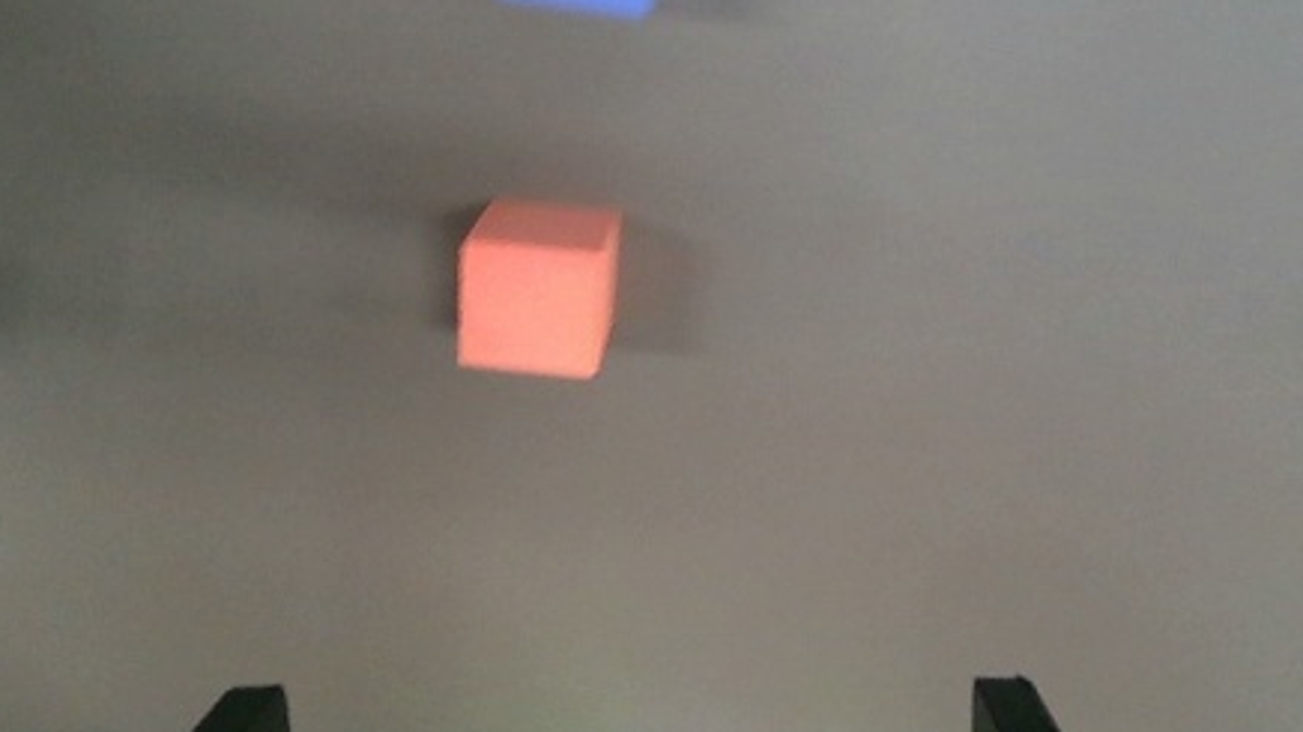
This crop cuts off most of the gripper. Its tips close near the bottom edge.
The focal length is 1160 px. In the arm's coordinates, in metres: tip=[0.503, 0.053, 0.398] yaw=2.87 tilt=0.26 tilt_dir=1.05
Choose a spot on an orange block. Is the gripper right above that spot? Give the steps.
Orange block: at (539, 261)
Where the gripper would land: (733, 93)
Gap right in the image ≈ -0.084 m
Gap up in the image ≈ -0.061 m
Image right, in the arm's axes = (cos(yaw), sin(yaw)) = (cos(2.87), sin(2.87)) = (-0.963, 0.268)
Image up, in the arm's axes = (-sin(yaw), cos(yaw)) = (-0.268, -0.963)
Move = gap right × image right + gap up × image up = -0.084 × (-0.963, 0.268) + (-0.061) × (-0.268, -0.963) = (0.097, 0.036) m
New position = tip + move = (0.503, 0.053) + (0.097, 0.036) = (0.600, 0.089) m
Length of the move = √(0.097² + 0.036²) = 0.103 m
Lined up (within 0.02 m)? 0.103 ≥ 0.02, so no
